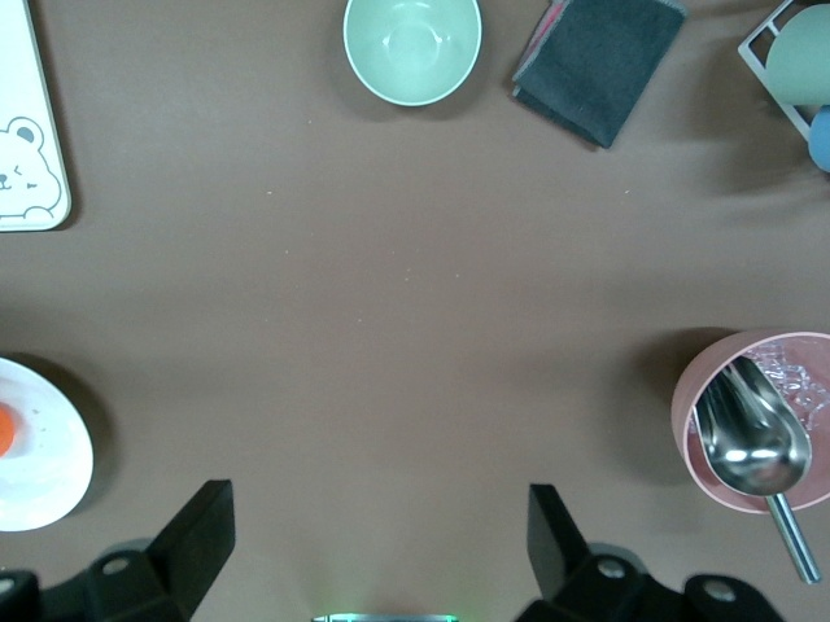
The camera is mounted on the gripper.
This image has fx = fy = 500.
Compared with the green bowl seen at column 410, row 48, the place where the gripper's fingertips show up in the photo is lower.
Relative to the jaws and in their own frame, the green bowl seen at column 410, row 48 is 7 mm right, 269 mm up and 334 mm forward.
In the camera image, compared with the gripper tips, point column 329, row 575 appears lower.
